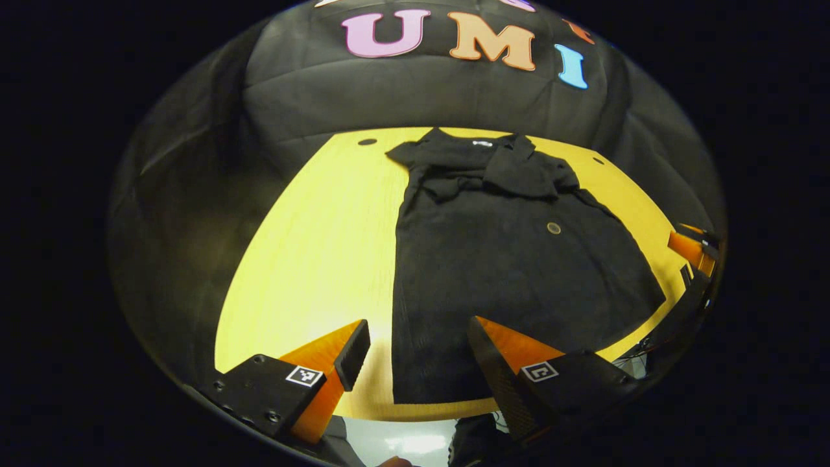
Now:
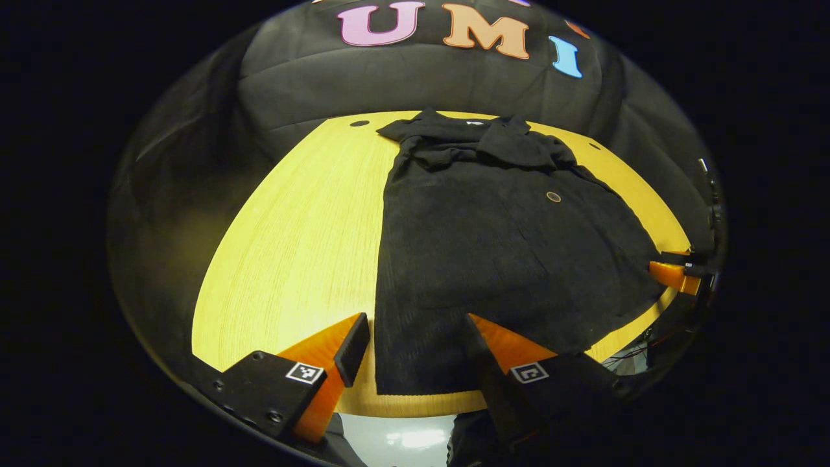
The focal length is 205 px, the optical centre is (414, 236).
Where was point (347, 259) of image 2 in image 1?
[365, 290]
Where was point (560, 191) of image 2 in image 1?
[561, 220]
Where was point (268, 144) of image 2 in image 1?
[275, 158]
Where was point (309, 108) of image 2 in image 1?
[316, 122]
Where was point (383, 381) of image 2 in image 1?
[399, 395]
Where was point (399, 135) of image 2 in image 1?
[408, 161]
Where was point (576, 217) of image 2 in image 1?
[573, 247]
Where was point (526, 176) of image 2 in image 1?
[529, 206]
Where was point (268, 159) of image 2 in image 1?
[276, 171]
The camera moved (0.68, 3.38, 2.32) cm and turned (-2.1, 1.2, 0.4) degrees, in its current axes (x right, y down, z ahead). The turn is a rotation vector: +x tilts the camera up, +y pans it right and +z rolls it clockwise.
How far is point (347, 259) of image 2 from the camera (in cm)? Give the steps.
Match in image 1: (365, 290)
Lens distortion: too large to triangulate
Depth ≈ 18.1 cm
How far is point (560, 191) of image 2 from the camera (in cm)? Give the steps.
Match in image 1: (561, 220)
Lens distortion: too large to triangulate
Depth ≈ 23.2 cm
